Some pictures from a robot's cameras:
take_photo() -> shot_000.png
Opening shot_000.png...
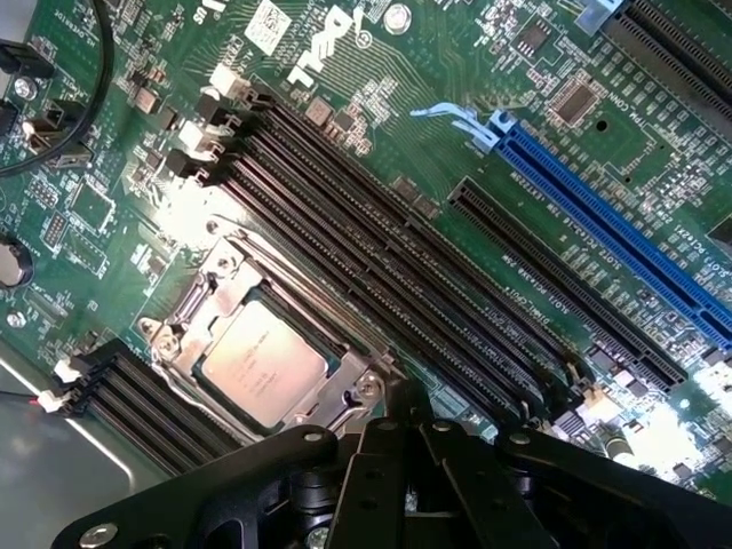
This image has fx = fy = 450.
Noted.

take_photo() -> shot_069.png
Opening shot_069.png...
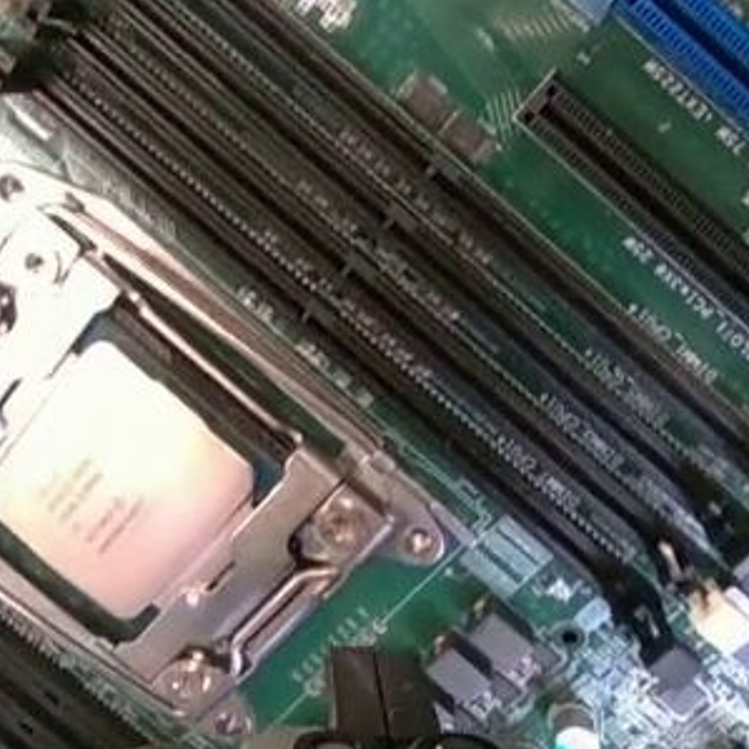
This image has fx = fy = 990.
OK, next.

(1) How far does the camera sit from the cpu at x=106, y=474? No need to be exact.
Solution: Seen from the camera, the cpu at x=106, y=474 lies at a depth of 7 inches.
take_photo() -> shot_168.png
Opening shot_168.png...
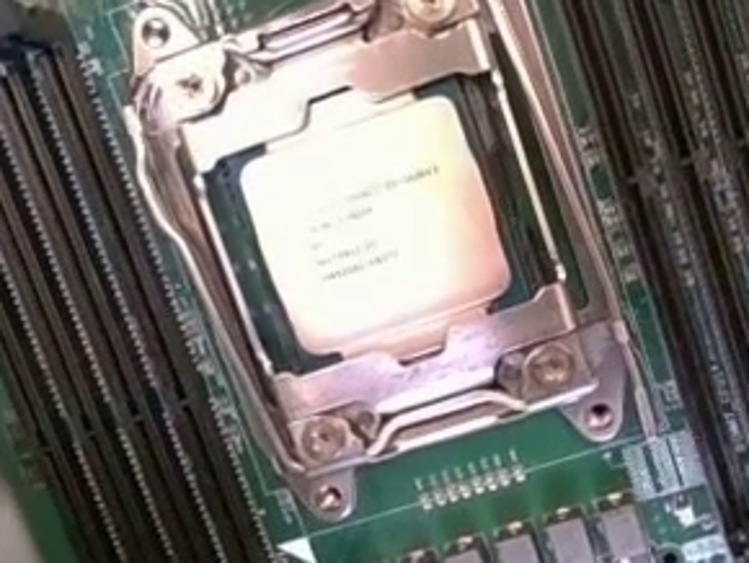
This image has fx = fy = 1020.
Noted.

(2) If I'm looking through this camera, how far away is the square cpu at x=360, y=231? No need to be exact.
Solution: From the viewpoint of this photo, the square cpu at x=360, y=231 is 7 inches away.
